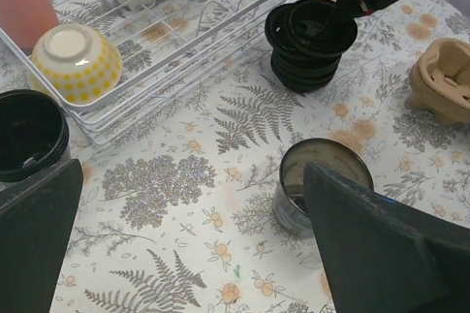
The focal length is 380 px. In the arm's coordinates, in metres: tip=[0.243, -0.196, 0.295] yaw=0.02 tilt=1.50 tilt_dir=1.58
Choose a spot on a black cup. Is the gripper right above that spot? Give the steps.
Black cup: pixel (15, 135)
Going straight down, the gripper lands at: (167, 305)
Error right in the image ≈ -0.162 m
Error up in the image ≈ 0.142 m
Image right, in the arm's axes = (cos(yaw), sin(yaw)) = (cos(0.02), sin(0.02)) = (1.000, 0.020)
Image up, in the arm's axes = (-sin(yaw), cos(yaw)) = (-0.020, 1.000)
Move = error right × image right + error up × image up = -0.162 × (1.000, 0.020) + 0.142 × (-0.020, 1.000) = (-0.165, 0.139) m
Goal = tip + move = (0.243, -0.196) + (-0.165, 0.139) = (0.078, -0.057) m
Length of the move = √((-0.165)² + 0.139²) = 0.216 m
Lined up (within 0.02 m)? 0.216 ≥ 0.02, so no
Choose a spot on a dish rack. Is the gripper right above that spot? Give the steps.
Dish rack: pixel (175, 39)
Going straight down, the gripper lands at: (167, 305)
Error right in the image ≈ -0.004 m
Error up in the image ≈ 0.364 m
Image right, in the arm's axes = (cos(yaw), sin(yaw)) = (cos(0.02), sin(0.02)) = (1.000, 0.020)
Image up, in the arm's axes = (-sin(yaw), cos(yaw)) = (-0.020, 1.000)
Move = error right × image right + error up × image up = -0.004 × (1.000, 0.020) + 0.364 × (-0.020, 1.000) = (-0.011, 0.364) m
Goal = tip + move = (0.243, -0.196) + (-0.011, 0.364) = (0.232, 0.168) m
Length of the move = √((-0.011)² + 0.364²) = 0.364 m
Lined up (within 0.02 m)? 0.364 ≥ 0.02, so no
